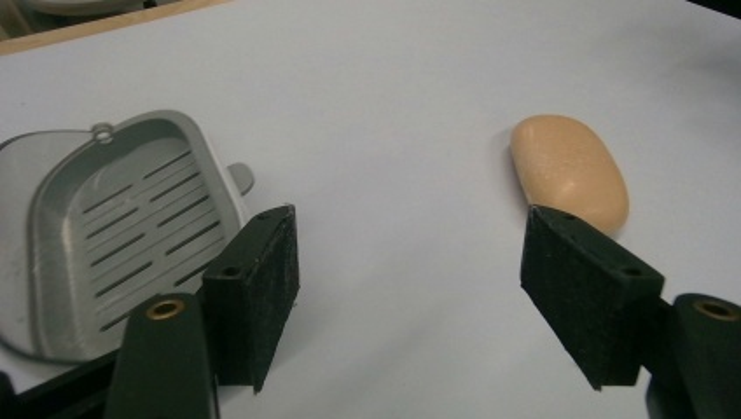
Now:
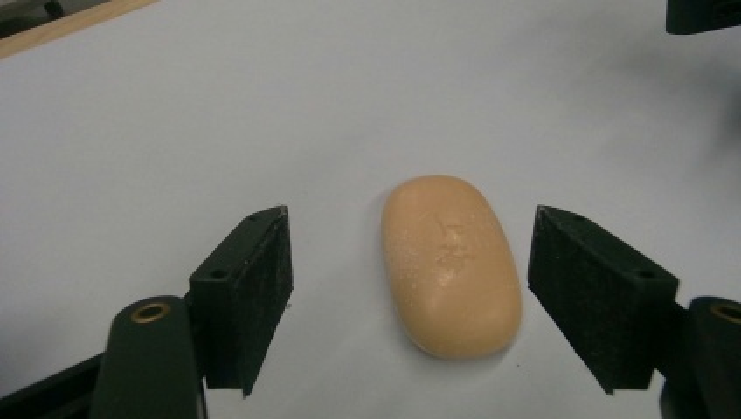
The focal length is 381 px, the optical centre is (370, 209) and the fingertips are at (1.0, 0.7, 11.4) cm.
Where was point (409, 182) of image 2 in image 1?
[531, 117]
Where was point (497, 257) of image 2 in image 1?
[609, 166]
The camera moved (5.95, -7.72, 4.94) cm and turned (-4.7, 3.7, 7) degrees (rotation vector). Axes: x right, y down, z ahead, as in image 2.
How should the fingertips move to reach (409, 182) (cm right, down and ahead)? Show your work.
In image 1: (531, 117)
Lens distortion: small
With the camera's turn undone = (531, 117) rotated by (4.7, -3.7, -7) degrees = (492, 68)
Disparity in y = 68 - 182 = -114 px
Pixels from centre = 68 - 209 = -141 px
Depth = (focal length * move down - pixels from centre * move ahead) / disparity = (381 * (-7.72) - (-141) * 4.94) / (-114) = (-2941.32 - (-696.54)) / (-114) = -2244.78 / (-114) = 19.7 cm
Right of the camera = (x - centre x) * depth / focal length = (409 - 370) * 19.7 / 381 = 2.0 cm
Down from the camera = (y - centre y) * depth / focal length = (182 - 209) * 19.7 / 381 = -1.4 cm
Offset = (right, down, depth) - fingertips = (2.0, -1.4, 19.7) - (1.0, 0.7, 11.4) = (1.0, -2.1, 8.3) cm
Between the fingers? no
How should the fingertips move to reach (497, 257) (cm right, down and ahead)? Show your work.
In image 1: (609, 166)
Lens distortion: small
With the camera's turn undone = (609, 166) rotated by (4.7, -3.7, -7) degrees = (571, 109)
Disparity in y = 109 - 257 = -148 px
Pixels from centre = 109 - 209 = -100 px
Depth = (focal length * move down - pixels from centre * move ahead) / disparity = (381 * (-7.72) - (-100) * 4.94) / (-148) = (-2941.32 - (-494)) / (-148) = -2447.32 / (-148) = 16.5 cm
Right of the camera = (x - centre x) * depth / focal length = (497 - 370) * 16.5 / 381 = 5.5 cm
Down from the camera = (y - centre y) * depth / focal length = (257 - 209) * 16.5 / 381 = 2.1 cm
Offset = (right, down, depth) - fingertips = (5.5, 2.1, 16.5) - (1.0, 0.7, 11.4) = (4.5, 1.4, 5.1) cm
Between the fingers? no
